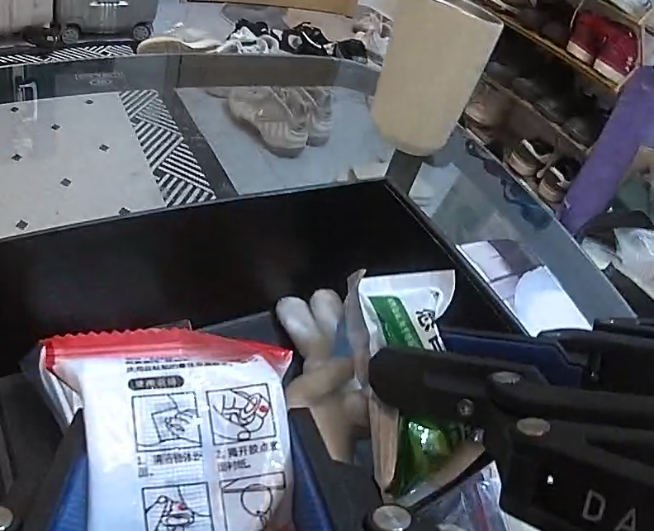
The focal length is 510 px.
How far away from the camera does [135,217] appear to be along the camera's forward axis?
14.8cm

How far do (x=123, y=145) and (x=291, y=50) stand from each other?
1403 millimetres

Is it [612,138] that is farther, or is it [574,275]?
[612,138]

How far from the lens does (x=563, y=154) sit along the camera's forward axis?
58.13 inches

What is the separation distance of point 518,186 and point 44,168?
15.24 inches

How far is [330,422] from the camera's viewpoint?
176 millimetres

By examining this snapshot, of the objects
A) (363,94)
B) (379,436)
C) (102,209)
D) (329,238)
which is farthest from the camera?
(363,94)

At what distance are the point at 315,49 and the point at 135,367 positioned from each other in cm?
161.2

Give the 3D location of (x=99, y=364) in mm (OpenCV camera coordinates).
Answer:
(-49, 22, 102)

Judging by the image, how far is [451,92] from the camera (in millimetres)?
366

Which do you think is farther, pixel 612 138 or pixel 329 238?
pixel 612 138

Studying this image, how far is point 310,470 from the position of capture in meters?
0.094

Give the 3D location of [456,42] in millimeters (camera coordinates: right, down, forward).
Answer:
(100, -157, 333)

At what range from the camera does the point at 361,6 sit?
2362 mm

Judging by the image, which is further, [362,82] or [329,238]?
[362,82]

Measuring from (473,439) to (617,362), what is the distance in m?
0.055

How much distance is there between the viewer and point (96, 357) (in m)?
0.105

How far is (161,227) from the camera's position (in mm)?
158

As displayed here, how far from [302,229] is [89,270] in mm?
85

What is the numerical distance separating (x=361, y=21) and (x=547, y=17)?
1.075 meters

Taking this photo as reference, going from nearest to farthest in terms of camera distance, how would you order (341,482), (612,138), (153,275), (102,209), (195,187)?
(341,482), (153,275), (102,209), (195,187), (612,138)

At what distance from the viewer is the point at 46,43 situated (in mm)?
1322

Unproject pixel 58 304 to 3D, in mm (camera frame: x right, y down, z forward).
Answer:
(-89, 13, 152)
